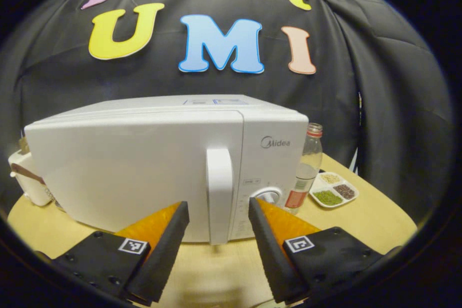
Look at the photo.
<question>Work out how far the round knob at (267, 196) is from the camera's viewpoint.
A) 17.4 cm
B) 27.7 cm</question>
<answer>A)</answer>
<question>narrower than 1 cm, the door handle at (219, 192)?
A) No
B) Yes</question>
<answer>A)</answer>
